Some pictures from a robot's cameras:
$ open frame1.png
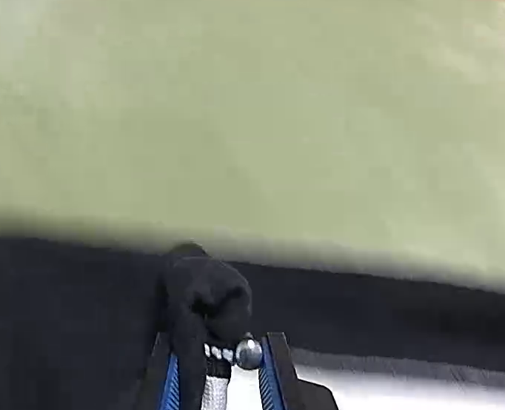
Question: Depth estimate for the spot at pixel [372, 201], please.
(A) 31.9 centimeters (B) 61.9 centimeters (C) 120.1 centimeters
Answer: A

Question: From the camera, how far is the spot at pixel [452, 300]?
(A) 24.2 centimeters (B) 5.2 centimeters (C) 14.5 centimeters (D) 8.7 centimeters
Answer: A

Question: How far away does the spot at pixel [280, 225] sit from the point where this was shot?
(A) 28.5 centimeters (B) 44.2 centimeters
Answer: A

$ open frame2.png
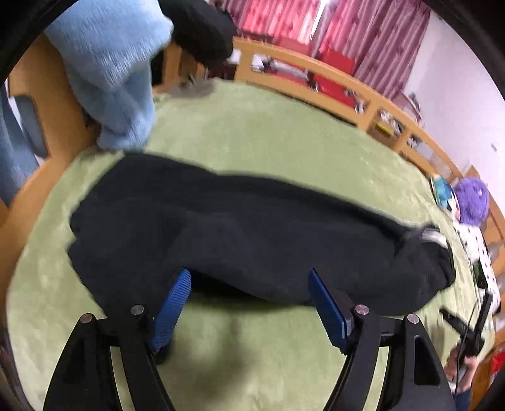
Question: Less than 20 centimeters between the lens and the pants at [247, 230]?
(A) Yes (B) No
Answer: B

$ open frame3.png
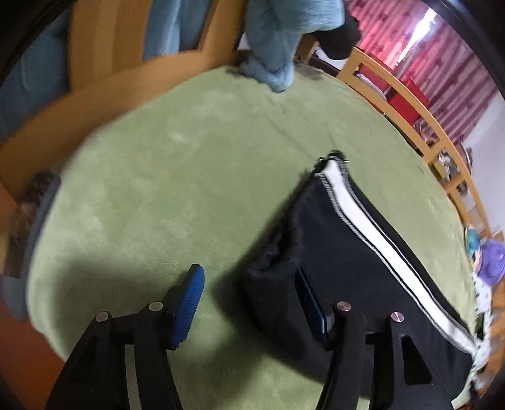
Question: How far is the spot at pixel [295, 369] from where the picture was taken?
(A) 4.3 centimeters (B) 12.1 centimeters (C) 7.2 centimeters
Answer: B

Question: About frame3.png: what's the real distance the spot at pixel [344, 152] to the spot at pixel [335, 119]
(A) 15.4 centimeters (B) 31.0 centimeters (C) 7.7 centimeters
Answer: A

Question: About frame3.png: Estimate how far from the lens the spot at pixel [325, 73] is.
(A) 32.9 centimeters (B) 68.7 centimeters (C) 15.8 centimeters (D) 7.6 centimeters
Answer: B

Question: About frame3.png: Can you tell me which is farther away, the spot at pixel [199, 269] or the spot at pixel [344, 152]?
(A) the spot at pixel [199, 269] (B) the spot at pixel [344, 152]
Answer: B

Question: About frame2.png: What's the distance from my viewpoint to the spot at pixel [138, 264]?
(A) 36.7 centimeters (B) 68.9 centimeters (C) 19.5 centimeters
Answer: C

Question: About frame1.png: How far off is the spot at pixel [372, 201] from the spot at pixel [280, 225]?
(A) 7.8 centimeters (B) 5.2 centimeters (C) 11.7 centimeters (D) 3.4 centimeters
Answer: A

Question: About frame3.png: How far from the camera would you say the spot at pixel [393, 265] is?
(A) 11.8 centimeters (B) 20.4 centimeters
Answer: B

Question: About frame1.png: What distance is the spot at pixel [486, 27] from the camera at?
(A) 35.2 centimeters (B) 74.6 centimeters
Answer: B

